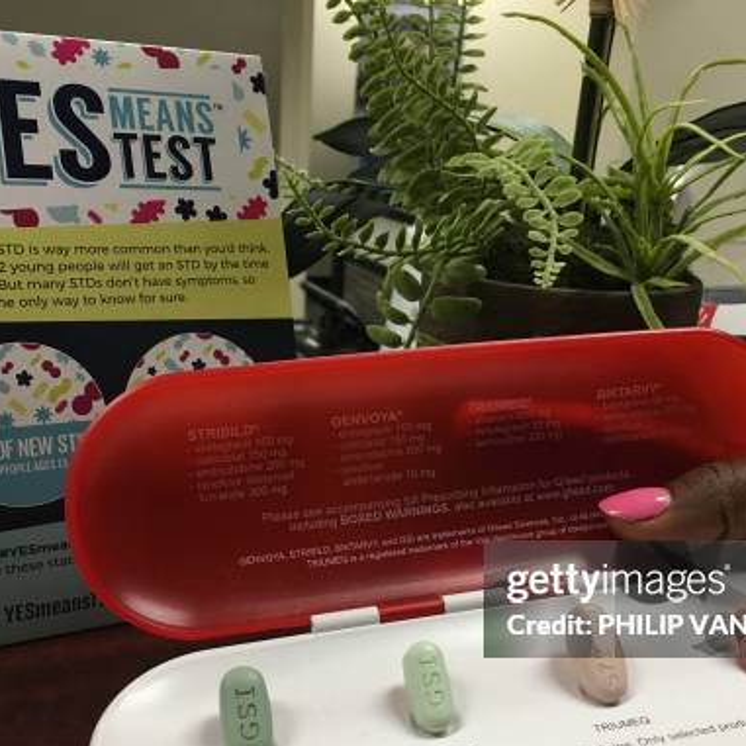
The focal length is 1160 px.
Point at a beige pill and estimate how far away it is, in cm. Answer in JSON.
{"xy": [598, 660], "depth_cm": 24.0}
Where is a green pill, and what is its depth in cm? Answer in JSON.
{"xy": [245, 717], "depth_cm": 21.9}
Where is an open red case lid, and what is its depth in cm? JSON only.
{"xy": [390, 470], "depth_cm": 25.7}
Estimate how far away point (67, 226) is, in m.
0.27
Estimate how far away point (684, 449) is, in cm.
28.2
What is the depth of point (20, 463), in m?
0.28
